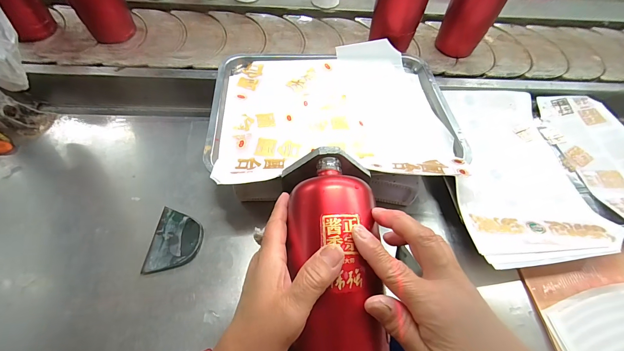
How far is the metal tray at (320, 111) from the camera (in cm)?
43.5
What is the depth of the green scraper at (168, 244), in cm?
36.8
